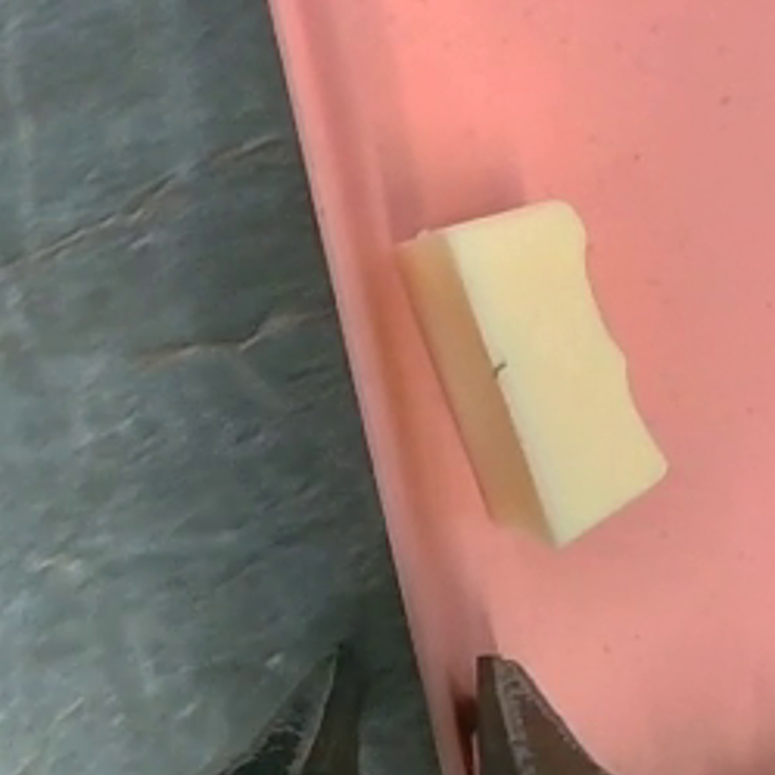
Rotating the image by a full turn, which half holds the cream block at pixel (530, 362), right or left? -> right
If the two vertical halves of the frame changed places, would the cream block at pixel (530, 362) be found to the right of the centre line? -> no
